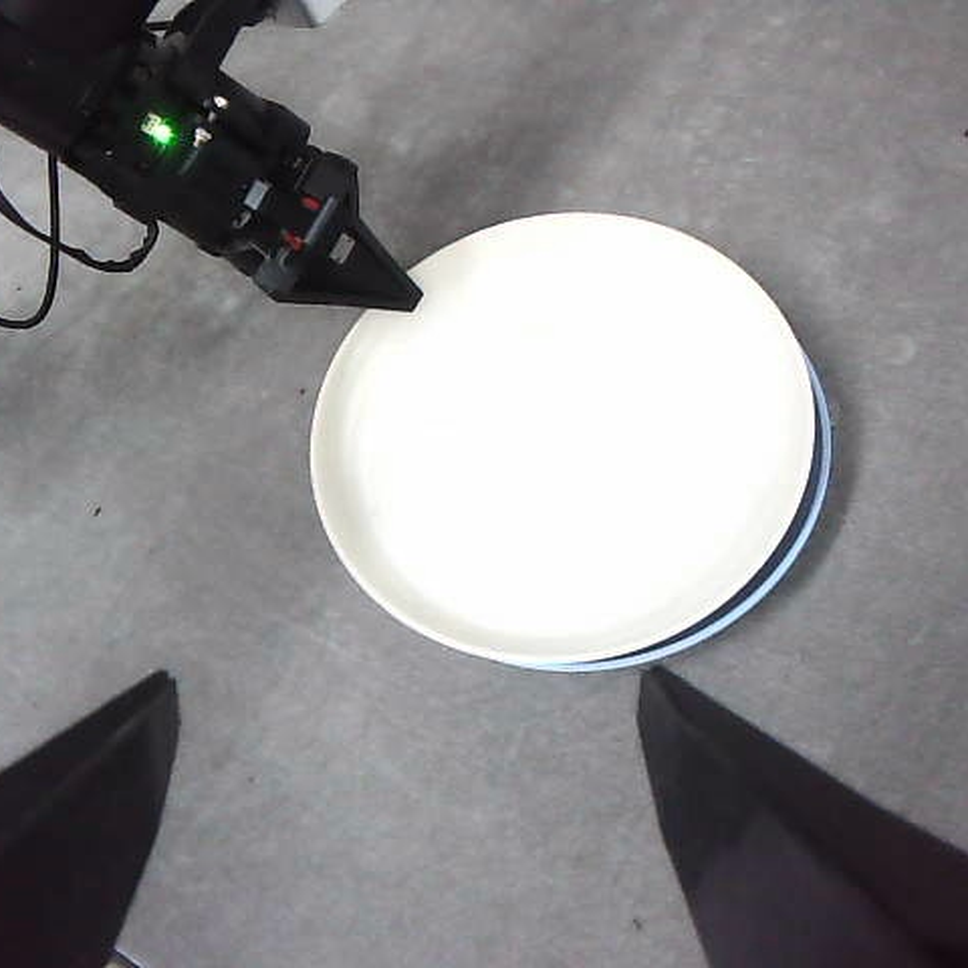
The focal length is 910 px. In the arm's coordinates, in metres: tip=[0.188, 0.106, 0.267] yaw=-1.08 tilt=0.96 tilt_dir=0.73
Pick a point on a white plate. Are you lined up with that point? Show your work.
White plate: pixel (563, 454)
Spot straight below the gripper: (619, 911)
Offset right in the picture ~ -0.002 m
Offset up in the picture ~ 0.181 m
Picture right, in the arm's axes = (cos(yaw), sin(yaw)) = (cos(-1.08), sin(-1.08)) = (0.471, -0.882)
Picture up, in the arm's axes = (-sin(yaw), cos(yaw)) = (0.882, 0.471)
Move = offset right * picture right + offset up * picture up = -0.002 * (0.471, -0.882) + 0.181 * (0.882, 0.471) = (0.159, 0.087) m
New position = tip + move = (0.188, 0.106) + (0.159, 0.087) = (0.347, 0.193) m
Distance to move = sqrt(0.159**2 + 0.087**2) = 0.181 m
Lined up (within 0.02 m)? 0.181 >= 0.02, so no
